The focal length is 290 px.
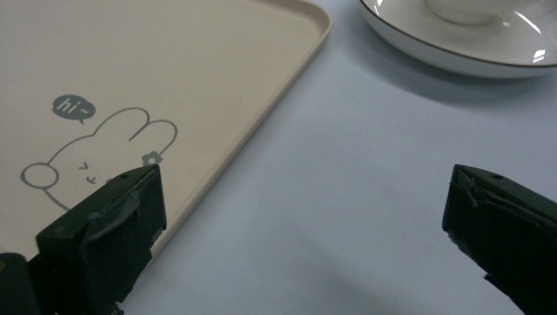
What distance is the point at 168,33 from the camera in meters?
0.233

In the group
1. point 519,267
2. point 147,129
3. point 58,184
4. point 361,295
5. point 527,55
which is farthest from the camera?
point 527,55

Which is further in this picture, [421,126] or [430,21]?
[430,21]

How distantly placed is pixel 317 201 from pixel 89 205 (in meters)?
0.111

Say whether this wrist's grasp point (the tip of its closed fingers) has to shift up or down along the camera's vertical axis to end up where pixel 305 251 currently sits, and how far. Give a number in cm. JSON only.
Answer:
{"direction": "down", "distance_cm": 3.9}

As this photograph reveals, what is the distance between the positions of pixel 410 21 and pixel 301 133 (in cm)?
15.6

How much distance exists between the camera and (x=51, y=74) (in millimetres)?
203

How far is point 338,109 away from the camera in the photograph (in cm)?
19.3

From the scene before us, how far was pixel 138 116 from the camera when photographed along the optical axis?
0.595 ft

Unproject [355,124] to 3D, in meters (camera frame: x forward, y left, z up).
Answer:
(0.186, -0.050, 0.022)

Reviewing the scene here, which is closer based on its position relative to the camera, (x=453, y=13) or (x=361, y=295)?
(x=361, y=295)

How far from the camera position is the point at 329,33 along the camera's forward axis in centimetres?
22.4

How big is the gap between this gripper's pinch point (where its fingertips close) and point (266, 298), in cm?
6.0

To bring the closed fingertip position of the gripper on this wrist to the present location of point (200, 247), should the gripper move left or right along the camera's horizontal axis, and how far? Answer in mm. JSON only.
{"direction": "left", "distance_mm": 46}

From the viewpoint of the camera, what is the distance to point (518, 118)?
0.632 ft

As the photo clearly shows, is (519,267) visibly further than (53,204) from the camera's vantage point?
No

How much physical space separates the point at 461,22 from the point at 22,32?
36.2 cm

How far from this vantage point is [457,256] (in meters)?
0.139

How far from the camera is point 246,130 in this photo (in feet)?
0.557

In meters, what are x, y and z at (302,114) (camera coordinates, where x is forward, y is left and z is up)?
(0.189, -0.016, 0.028)

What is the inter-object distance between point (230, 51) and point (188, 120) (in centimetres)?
7.4

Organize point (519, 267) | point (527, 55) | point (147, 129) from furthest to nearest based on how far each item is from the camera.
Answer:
point (527, 55) → point (147, 129) → point (519, 267)

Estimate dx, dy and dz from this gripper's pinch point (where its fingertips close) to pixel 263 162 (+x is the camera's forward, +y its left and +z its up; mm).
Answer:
(55, 17, 4)

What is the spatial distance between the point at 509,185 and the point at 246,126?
13.3cm

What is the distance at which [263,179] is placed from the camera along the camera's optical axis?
0.528 ft

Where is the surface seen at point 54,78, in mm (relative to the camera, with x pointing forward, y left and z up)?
(200, 158, 56)

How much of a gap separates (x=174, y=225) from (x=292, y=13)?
0.206 metres
